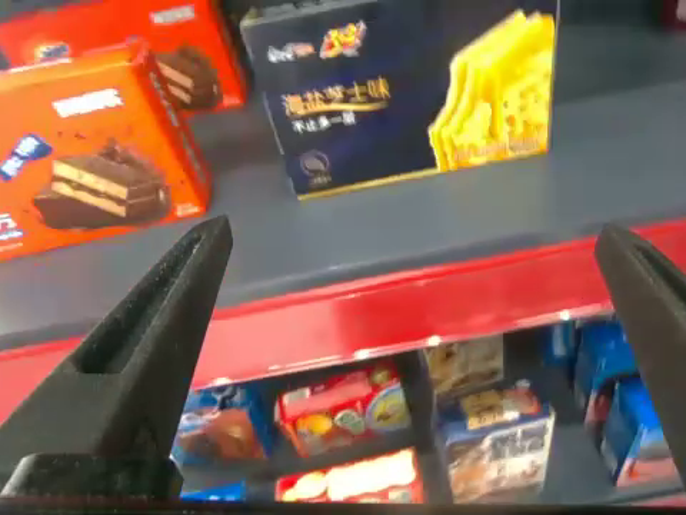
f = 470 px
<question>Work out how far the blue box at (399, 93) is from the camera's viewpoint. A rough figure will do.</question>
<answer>25 cm.</answer>
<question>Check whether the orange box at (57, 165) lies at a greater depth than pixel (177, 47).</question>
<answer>No.</answer>
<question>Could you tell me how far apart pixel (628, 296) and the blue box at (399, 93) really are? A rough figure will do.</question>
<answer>18 cm.</answer>
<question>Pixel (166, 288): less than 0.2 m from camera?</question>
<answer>Yes.</answer>
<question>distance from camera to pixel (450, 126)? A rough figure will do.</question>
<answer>27 cm.</answer>
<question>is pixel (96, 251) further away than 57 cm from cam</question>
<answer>No.</answer>
